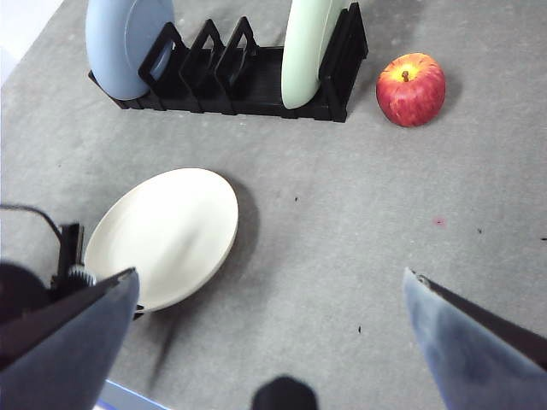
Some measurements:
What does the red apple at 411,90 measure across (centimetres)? 7.1
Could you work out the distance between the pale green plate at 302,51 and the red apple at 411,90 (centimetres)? 12.0
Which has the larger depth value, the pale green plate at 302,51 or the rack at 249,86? rack
